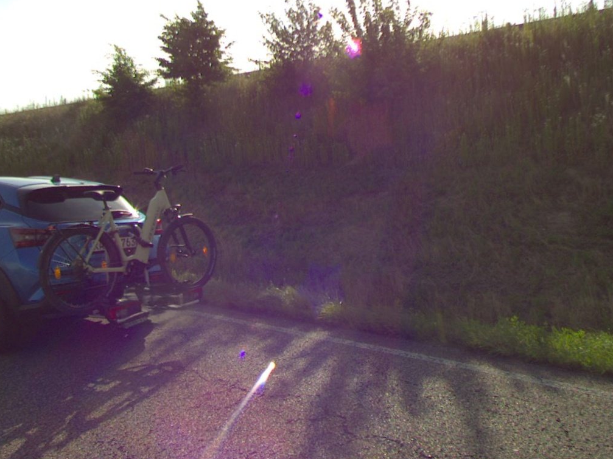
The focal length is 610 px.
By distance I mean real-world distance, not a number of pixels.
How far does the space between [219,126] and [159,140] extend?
2.02m

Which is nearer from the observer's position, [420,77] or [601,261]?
[601,261]

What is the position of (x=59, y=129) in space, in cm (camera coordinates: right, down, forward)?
(-1006, -394, 2405)

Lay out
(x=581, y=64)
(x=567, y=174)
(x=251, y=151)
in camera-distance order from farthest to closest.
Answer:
(x=251, y=151)
(x=581, y=64)
(x=567, y=174)

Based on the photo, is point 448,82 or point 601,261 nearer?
point 601,261

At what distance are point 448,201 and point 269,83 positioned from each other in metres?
7.59

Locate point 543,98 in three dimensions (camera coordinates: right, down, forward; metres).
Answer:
(4.35, -2.37, 11.28)

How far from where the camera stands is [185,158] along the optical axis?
1655cm

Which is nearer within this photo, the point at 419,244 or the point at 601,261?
the point at 601,261

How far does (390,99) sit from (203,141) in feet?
19.9

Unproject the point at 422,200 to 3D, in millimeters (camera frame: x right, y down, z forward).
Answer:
(1976, -481, 10458)

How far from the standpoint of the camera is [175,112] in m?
19.5

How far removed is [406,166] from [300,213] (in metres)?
7.70

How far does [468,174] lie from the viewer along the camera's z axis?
10.6 m

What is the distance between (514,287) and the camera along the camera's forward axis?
7950 millimetres

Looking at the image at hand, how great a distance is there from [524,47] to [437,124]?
109 inches

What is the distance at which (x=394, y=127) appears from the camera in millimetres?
13226

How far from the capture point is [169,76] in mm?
17659

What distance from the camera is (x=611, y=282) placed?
24.3 feet

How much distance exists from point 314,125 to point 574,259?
802 cm

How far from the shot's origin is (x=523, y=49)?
42.1ft

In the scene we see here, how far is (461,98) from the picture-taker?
492 inches

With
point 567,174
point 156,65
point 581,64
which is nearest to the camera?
point 567,174
